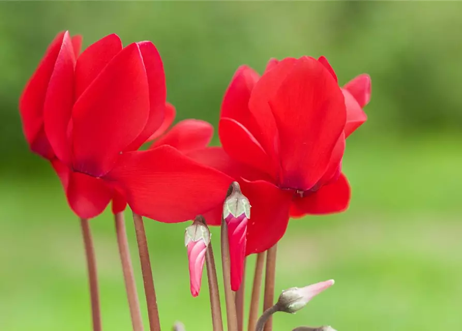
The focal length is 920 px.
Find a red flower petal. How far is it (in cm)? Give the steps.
Pixel: (307, 121)
Opposite edges: (303, 189), (311, 58)
Size in pixels = √((311 − 303)² + (189 − 58)²) = 131 px
Physical size ≈ 3.8 cm
Depth = focal length × physical size ÷ size in pixels = 920 × 3.8 ÷ 131 = 26.7 cm
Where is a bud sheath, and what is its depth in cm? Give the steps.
Pixel: (236, 231)
Opposite edges: (235, 181), (236, 290)
Size in pixels = √((236 − 235)² + (290 − 181)²) = 109 px
Physical size ≈ 3.0 cm
Depth = focal length × physical size ÷ size in pixels = 920 × 3.0 ÷ 109 = 25.3 cm
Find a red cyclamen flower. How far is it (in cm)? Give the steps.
Pixel: (113, 129)
Opposite edges: (44, 56), (196, 213)
Size in pixels = √((196 − 44)² + (213 − 56)²) = 219 px
Physical size ≈ 6.4 cm
Depth = focal length × physical size ÷ size in pixels = 920 × 6.4 ÷ 219 = 26.9 cm
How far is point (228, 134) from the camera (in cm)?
27.4
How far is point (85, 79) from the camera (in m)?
0.276
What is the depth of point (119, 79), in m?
0.264
